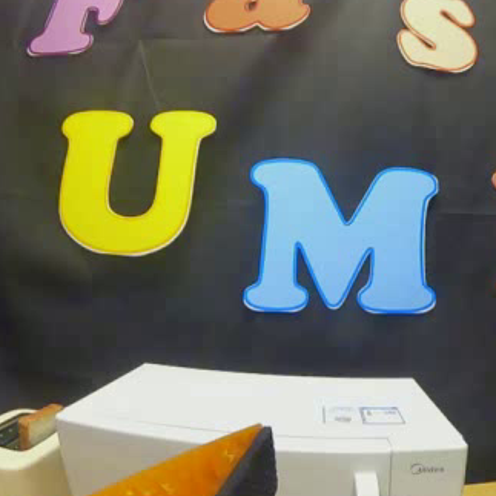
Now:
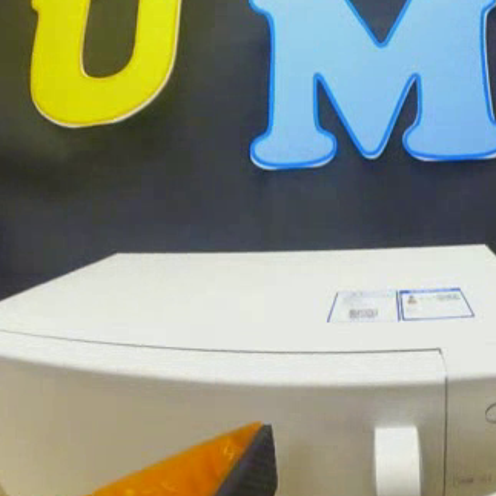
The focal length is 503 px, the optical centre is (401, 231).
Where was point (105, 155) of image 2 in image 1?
[123, 279]
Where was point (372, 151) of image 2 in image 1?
[334, 303]
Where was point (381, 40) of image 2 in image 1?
[347, 219]
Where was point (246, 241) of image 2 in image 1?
[233, 361]
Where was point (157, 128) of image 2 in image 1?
[169, 265]
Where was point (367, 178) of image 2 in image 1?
[329, 323]
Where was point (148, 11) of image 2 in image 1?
[167, 166]
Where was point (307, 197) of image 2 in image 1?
[284, 334]
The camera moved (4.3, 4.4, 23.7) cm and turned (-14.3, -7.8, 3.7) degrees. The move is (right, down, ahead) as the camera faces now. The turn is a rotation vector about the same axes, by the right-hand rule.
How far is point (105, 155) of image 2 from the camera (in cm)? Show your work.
In image 1: (123, 279)
Lens distortion: too large to triangulate
Depth by eye ~ 62.6 cm
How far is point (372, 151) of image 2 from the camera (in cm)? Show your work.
In image 1: (334, 303)
Lens distortion: too large to triangulate
Depth by eye ~ 64.5 cm
